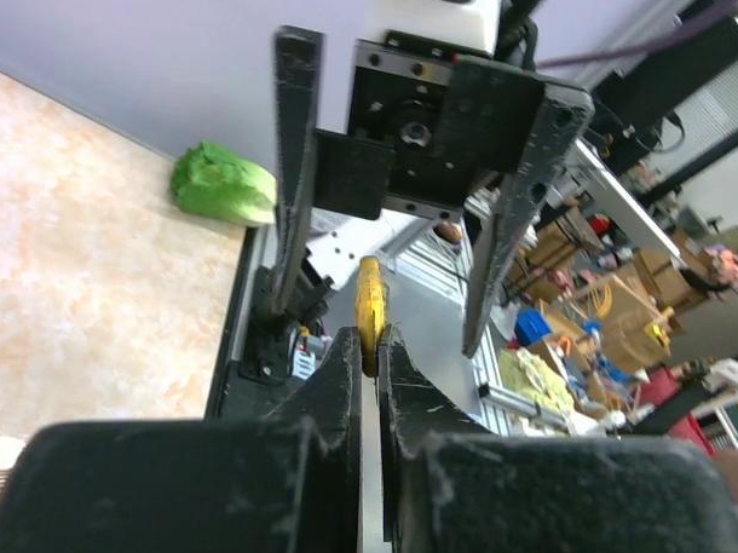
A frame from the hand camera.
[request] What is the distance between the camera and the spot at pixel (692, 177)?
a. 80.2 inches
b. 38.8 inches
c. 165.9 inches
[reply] c
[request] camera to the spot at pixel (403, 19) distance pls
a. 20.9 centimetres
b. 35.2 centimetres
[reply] a
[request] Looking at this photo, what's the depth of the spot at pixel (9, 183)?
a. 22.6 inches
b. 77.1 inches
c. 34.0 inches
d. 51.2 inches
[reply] a
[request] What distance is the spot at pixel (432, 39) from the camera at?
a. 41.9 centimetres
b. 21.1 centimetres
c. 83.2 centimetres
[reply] b
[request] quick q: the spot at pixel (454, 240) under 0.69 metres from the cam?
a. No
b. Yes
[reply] a
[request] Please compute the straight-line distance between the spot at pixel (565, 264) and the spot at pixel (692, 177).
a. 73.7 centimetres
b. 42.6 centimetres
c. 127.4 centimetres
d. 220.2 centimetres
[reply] d
